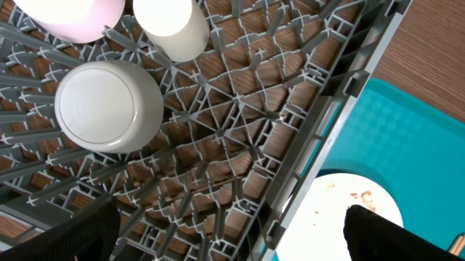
- How far should I advance the hand so its fingertips are level with the teal tray at (x=399, y=146)?
(1) 16.0 cm
(2) 23.6 cm
- 2
- How far should I advance the hand so its fingertips are level with the white bowl at (x=109, y=98)?
(1) 5.2 cm
(2) 7.7 cm
(3) 16.9 cm
(4) 11.4 cm
- 3
- Sideways, where's the white bowl at (x=109, y=98) compared to the fingertips?
(1) left by 13.1 cm
(2) right by 13.1 cm
- 1
- Left or right: which way must the jaws travel to line up with the teal tray at (x=399, y=146)?
(1) right
(2) left
- 1
